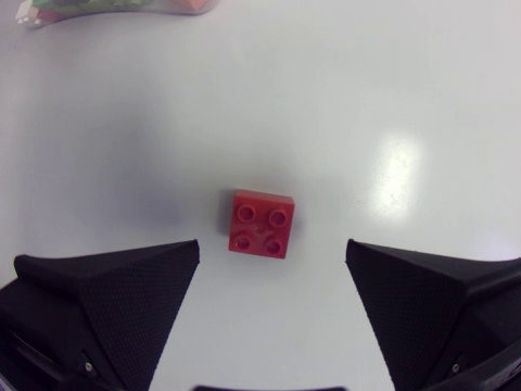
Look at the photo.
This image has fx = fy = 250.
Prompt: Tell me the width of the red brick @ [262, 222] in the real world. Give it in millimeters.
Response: About 31 mm.

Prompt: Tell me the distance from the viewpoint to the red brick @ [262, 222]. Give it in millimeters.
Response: About 126 mm.

